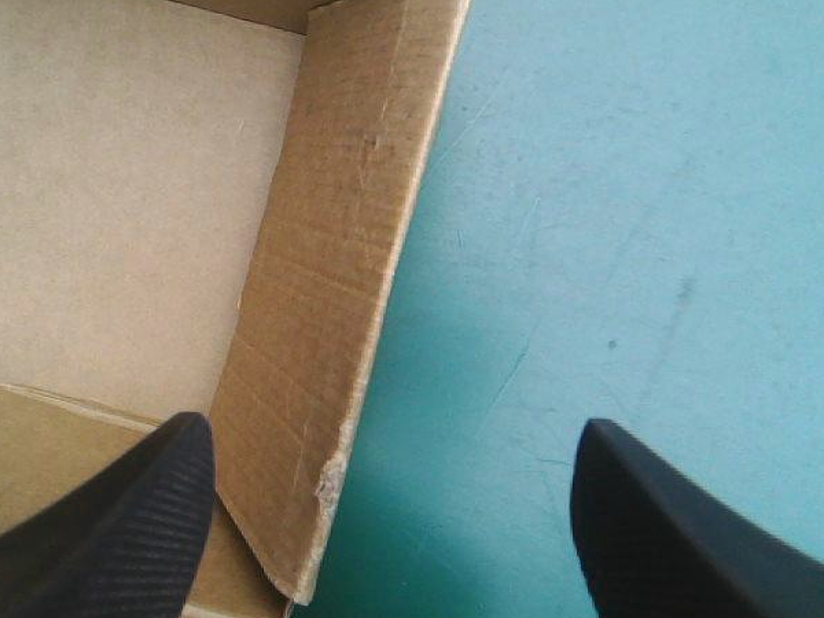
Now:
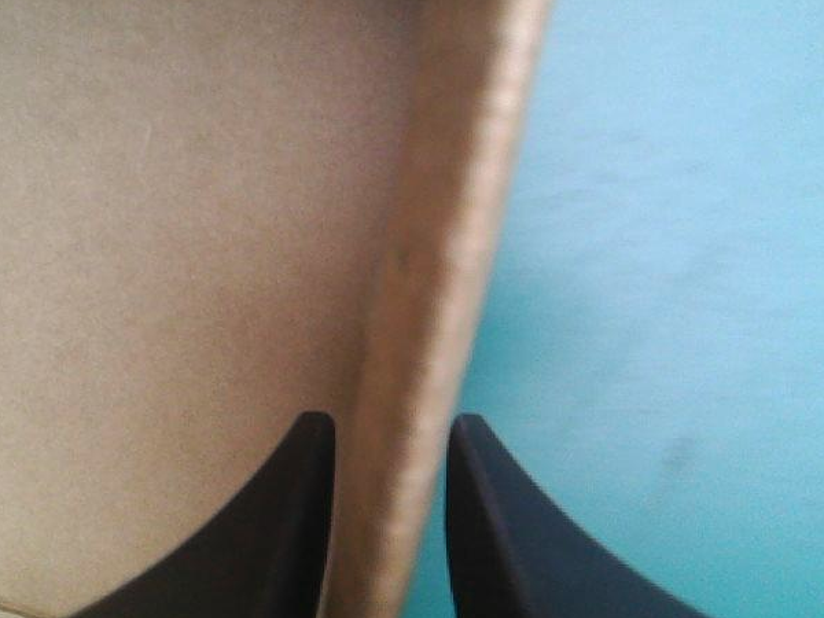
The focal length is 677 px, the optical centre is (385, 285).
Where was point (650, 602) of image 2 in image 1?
on the gripper
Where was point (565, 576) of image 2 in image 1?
on the gripper
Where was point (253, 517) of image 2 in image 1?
on the gripper
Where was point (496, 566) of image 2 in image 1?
on the gripper
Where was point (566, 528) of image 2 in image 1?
on the gripper
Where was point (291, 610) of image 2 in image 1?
on the gripper
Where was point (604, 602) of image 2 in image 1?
on the gripper
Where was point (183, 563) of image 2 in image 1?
on the gripper
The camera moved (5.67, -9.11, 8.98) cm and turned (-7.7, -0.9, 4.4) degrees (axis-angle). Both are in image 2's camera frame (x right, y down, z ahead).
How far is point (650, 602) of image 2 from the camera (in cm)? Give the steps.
Same point in image 1: it moves with the camera, so can't triangulate
Depth ≈ 6.8 cm
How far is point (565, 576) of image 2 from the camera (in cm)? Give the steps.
Same point in image 1: it moves with the camera, so can't triangulate
Depth ≈ 7.3 cm
